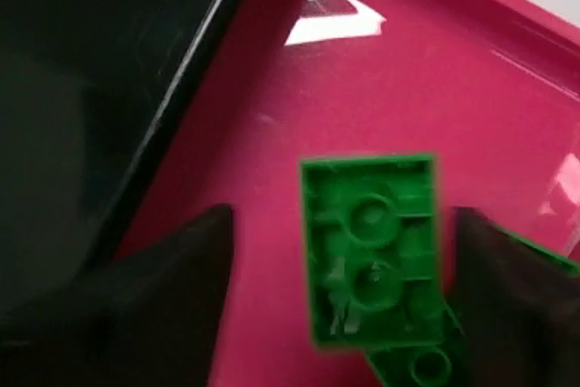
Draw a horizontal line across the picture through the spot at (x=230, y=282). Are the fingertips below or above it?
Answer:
Above
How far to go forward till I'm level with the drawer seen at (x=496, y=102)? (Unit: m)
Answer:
0.061 meters
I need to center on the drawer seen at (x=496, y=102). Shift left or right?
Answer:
Right
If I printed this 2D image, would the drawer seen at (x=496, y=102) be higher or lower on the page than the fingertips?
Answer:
Higher
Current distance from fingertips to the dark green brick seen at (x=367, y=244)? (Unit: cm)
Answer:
1.2 centimeters
